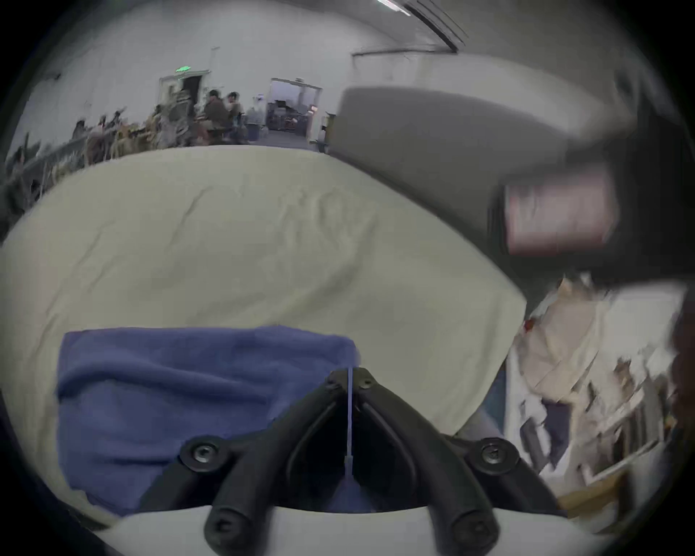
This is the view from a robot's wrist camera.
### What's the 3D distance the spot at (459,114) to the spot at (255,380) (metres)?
Approximately 0.913 metres.

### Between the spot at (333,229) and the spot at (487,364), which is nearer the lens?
I'd say the spot at (487,364).

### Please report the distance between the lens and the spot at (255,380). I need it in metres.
0.118 metres or so.

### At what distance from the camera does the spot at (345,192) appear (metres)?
About 0.627 metres from the camera.

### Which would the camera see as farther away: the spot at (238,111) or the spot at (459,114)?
Farther: the spot at (238,111)

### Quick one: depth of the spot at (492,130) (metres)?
The camera is 0.453 metres from the spot at (492,130).

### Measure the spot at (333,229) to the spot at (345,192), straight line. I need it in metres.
About 0.292 metres.

